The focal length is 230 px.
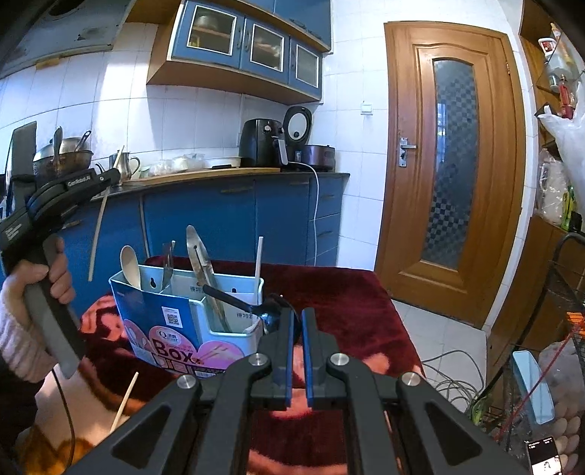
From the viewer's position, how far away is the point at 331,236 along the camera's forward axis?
5.051 ft

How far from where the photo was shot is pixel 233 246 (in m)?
0.909

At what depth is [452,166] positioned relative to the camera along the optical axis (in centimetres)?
104.0

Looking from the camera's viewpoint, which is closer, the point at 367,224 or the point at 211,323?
the point at 211,323

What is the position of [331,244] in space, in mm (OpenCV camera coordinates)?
(268, 45, 1566)

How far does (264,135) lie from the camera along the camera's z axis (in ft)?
3.742

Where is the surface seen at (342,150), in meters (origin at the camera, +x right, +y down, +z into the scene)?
(0.335, -0.591, 1.466)

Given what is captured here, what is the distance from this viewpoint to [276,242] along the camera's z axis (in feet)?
3.649

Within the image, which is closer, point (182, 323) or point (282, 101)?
point (182, 323)

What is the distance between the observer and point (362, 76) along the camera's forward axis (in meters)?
1.223

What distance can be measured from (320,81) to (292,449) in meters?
1.809

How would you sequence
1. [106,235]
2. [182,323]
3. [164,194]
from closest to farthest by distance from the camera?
1. [182,323]
2. [106,235]
3. [164,194]

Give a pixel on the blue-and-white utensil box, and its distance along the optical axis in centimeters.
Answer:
[173,326], 20.3 centimeters

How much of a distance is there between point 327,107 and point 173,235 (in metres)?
1.339

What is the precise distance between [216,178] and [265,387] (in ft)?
2.629

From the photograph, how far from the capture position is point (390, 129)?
1205mm

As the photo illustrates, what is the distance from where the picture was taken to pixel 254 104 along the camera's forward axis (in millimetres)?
1378

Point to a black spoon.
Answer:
(241, 305)

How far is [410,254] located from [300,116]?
1.160 metres
